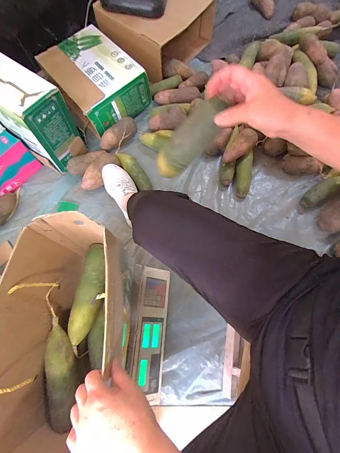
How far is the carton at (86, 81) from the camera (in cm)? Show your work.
Opposite edges: (73, 35), (134, 117)
Real size ≈ 39.5 cm
Size in pixels = √((134 − 73)² + (117 − 35)²) = 102 px
Focal length ≈ 230 px
Depth = focal length × real size ÷ size in pixels = 230 × 39.5 ÷ 102 = 89.1 cm
